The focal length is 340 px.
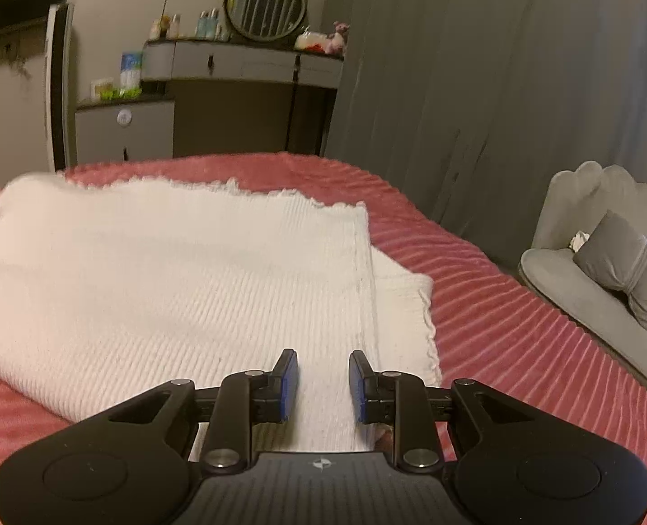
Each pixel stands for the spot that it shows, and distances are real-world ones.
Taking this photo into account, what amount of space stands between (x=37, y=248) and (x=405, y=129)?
3.751 ft

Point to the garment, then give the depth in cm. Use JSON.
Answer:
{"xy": [173, 282], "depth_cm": 19.9}

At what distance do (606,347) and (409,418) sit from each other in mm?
545

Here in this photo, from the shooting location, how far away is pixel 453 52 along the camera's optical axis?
0.87m

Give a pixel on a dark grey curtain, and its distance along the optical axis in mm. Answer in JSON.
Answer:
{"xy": [475, 87], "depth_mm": 857}

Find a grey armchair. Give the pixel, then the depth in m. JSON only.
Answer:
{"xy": [570, 290], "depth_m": 0.484}

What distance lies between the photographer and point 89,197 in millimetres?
267

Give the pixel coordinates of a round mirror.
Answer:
[266, 6]

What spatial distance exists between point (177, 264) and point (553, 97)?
0.97 m

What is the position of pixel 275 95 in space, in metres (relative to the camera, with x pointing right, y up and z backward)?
(-0.239, 0.842, -1.539)

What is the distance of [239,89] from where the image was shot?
1419 millimetres

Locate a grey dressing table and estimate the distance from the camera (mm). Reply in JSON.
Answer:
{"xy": [245, 65], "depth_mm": 1105}

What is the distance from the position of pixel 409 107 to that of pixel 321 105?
560 mm

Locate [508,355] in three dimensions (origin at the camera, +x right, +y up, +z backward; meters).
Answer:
(0.134, -0.066, -0.212)

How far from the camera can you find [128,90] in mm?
1034

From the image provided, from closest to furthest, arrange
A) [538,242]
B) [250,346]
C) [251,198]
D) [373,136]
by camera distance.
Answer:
[250,346], [251,198], [538,242], [373,136]

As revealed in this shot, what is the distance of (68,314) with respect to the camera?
15.6cm

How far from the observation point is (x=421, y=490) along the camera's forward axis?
0.152 feet

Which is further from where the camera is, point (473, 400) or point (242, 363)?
point (242, 363)

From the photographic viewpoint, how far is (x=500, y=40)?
2.414ft

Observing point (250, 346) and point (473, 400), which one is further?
point (250, 346)

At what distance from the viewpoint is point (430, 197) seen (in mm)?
1088
